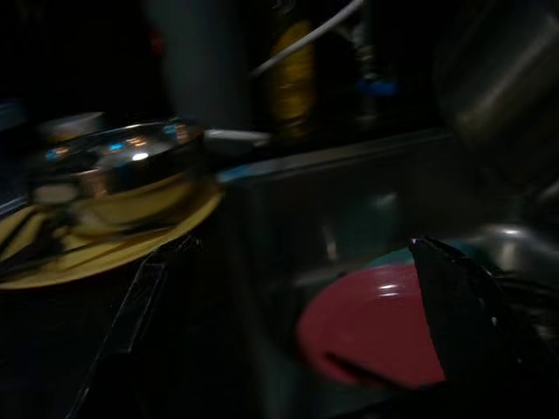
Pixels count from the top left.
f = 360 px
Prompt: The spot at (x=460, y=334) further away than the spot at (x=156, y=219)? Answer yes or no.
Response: No

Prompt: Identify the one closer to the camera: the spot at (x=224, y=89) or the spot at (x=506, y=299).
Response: The spot at (x=506, y=299)

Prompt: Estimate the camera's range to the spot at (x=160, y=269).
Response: Approx. 83 mm

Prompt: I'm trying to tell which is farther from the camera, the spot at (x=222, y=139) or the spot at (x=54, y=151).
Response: The spot at (x=222, y=139)

